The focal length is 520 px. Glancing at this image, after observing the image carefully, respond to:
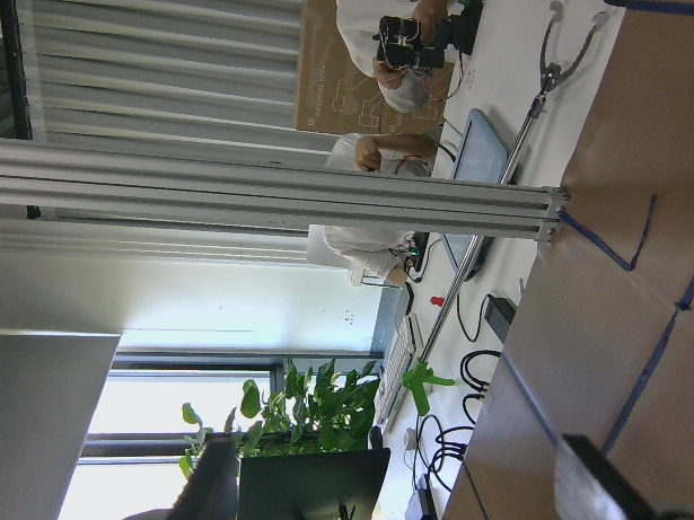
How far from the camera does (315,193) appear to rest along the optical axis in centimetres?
58.4

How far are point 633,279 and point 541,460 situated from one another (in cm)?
28.3

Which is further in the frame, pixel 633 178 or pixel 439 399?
pixel 439 399

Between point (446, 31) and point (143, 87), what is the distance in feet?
8.697

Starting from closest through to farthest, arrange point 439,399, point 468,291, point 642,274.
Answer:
point 642,274 < point 468,291 < point 439,399

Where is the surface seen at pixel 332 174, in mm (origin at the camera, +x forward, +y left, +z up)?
(580, 16, 95)

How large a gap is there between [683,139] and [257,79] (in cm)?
315.0

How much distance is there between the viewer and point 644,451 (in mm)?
501

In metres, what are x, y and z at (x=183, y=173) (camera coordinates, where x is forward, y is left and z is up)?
(0.556, 0.173, 0.092)

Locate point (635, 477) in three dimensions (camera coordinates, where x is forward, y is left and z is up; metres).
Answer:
(0.509, -0.284, -0.214)

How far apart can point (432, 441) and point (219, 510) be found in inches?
46.89

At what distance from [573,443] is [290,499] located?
3.687 feet

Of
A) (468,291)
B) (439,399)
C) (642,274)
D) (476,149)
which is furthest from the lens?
(439,399)

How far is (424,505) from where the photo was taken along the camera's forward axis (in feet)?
3.970

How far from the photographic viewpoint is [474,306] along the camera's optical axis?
1057mm

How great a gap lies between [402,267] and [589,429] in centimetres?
127.2

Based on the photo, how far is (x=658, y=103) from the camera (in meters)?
0.505

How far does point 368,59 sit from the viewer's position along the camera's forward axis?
1580 millimetres

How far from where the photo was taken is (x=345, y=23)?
1.540 meters

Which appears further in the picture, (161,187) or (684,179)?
(161,187)

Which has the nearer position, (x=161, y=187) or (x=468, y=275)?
(x=161, y=187)

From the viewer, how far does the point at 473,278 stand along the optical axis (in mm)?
1071

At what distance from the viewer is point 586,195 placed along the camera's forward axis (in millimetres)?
609
